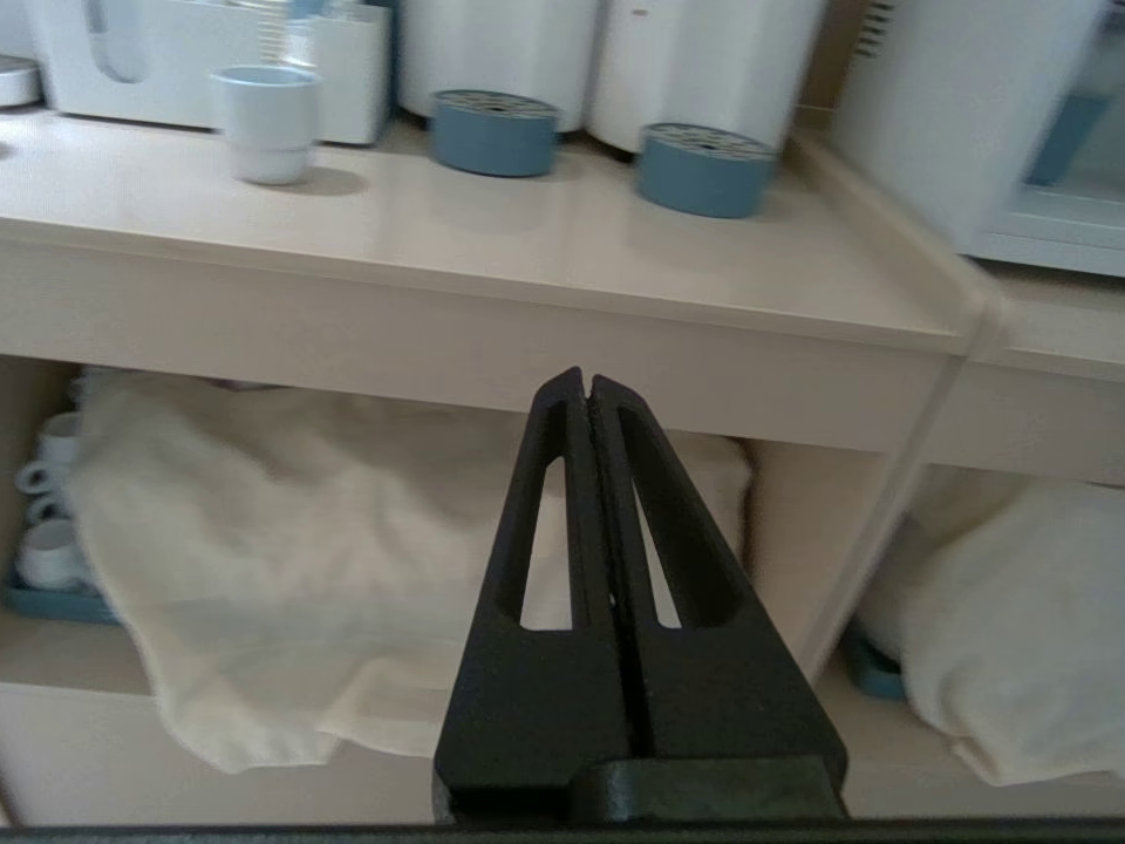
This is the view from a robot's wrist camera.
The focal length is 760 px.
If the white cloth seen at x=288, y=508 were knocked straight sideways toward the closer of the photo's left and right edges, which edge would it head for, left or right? left
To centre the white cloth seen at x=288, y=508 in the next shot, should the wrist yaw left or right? left
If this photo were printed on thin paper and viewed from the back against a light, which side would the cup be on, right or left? right
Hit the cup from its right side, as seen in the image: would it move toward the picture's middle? no
